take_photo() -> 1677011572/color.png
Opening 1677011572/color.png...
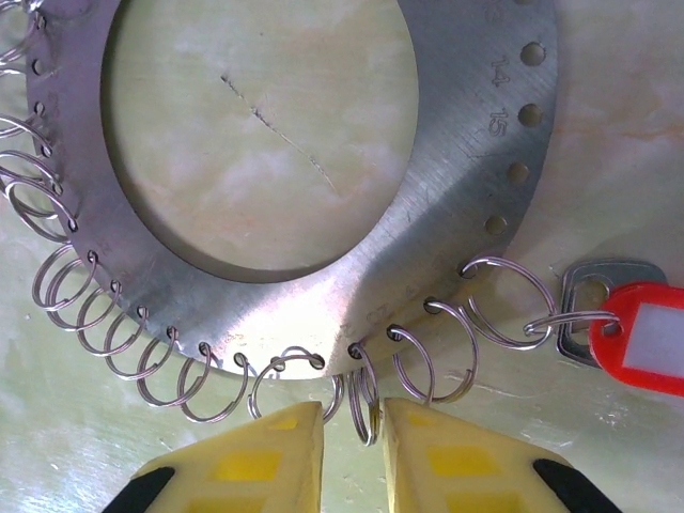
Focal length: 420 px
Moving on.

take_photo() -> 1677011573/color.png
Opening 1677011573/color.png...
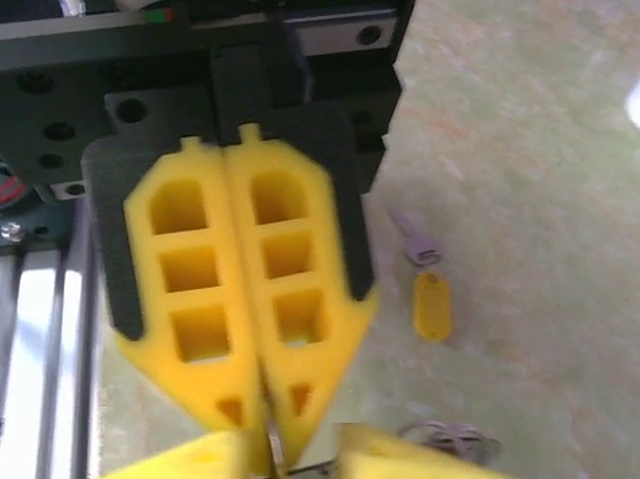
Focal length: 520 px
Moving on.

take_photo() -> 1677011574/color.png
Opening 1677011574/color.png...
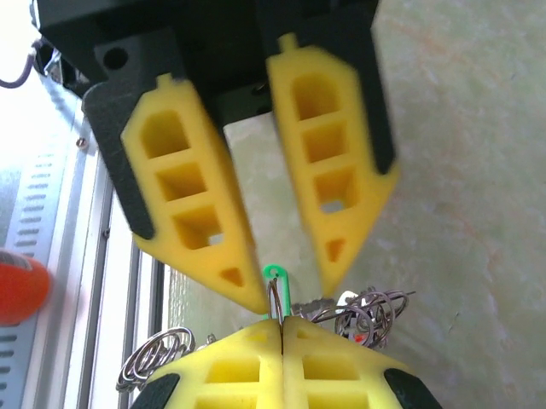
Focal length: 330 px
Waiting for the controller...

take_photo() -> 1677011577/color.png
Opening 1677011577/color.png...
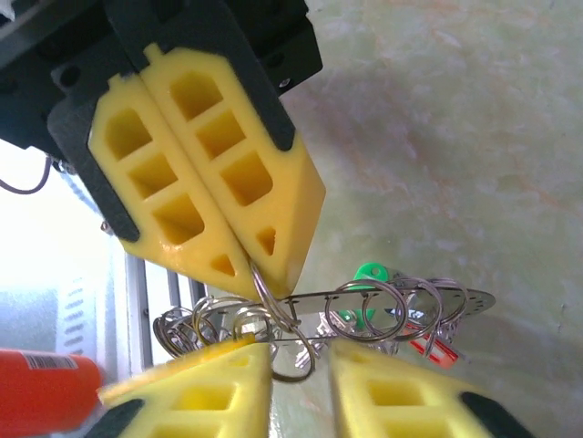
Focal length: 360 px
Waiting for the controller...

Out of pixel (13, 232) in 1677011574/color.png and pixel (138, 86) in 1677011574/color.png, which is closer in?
pixel (138, 86) in 1677011574/color.png

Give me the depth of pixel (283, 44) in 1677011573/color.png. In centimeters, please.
10.7

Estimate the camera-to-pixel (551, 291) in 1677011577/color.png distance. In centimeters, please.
22.0

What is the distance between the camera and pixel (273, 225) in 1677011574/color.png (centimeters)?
28.8

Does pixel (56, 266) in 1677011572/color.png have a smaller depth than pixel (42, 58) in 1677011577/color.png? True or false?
false

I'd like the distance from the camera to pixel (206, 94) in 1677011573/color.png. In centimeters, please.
10.5

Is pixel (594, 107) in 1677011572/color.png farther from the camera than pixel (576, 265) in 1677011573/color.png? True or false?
false

